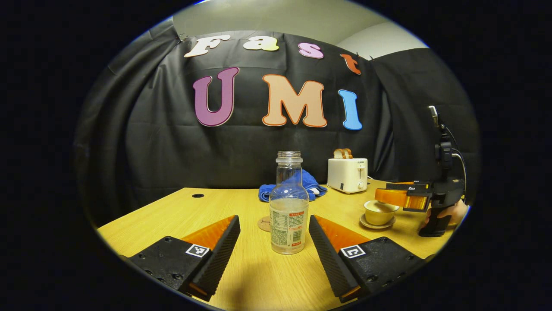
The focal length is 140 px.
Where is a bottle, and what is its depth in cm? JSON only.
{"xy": [288, 197], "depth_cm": 16.9}
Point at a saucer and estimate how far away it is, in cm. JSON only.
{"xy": [365, 223], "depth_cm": 21.1}
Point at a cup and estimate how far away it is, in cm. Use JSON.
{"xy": [380, 211], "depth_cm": 19.3}
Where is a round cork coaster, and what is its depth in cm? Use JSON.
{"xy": [263, 223], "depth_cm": 29.1}
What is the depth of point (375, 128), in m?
0.707
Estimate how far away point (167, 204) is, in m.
0.328
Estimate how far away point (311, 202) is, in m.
0.422
